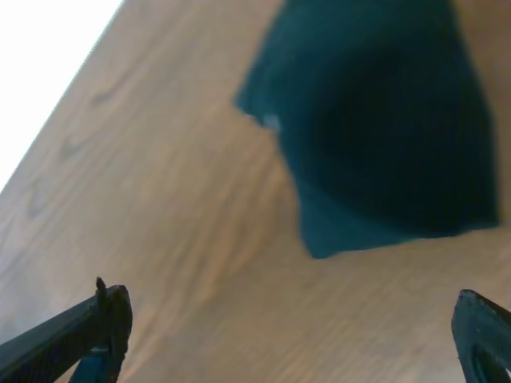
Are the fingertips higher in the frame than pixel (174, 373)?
Yes.
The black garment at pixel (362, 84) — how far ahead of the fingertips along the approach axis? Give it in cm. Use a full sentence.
The along-axis distance from the fingertips to the black garment at pixel (362, 84) works out to 14.9 centimetres.
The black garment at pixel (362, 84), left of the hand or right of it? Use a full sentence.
From the hand's current position, the black garment at pixel (362, 84) is to the right.
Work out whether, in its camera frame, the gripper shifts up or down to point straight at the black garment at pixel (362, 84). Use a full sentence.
In the wrist camera image, pointing straight at the black garment at pixel (362, 84) requires the gripper to move up.
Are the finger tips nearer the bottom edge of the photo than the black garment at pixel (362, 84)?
Yes.
